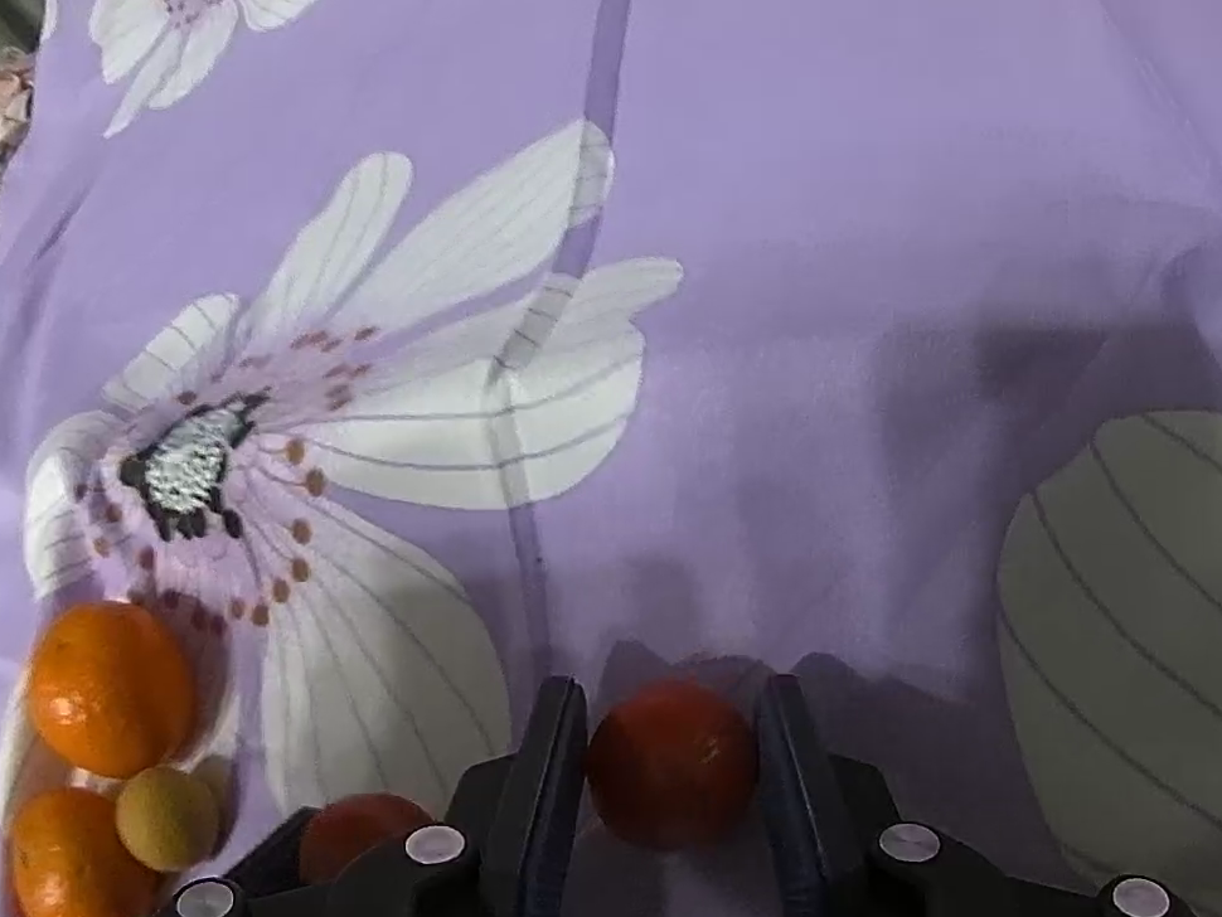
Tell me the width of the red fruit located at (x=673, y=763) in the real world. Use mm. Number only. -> 25
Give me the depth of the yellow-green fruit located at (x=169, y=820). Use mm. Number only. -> 138
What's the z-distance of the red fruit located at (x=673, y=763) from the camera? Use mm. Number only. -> 105
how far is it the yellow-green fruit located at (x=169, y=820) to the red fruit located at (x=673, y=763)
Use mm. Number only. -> 124
